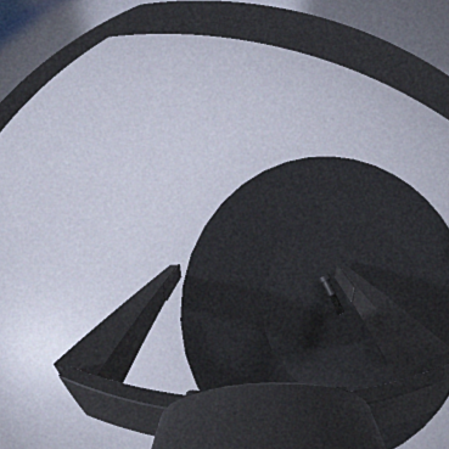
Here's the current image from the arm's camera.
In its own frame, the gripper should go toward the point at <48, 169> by 9 in left and 3 in up.
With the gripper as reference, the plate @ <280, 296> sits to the right.
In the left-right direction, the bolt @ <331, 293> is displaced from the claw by 2 in right.
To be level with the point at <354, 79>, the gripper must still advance 8 in.
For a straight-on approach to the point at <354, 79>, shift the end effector 6 in right and 8 in up.
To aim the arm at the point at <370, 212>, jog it 4 in right and 1 in up.
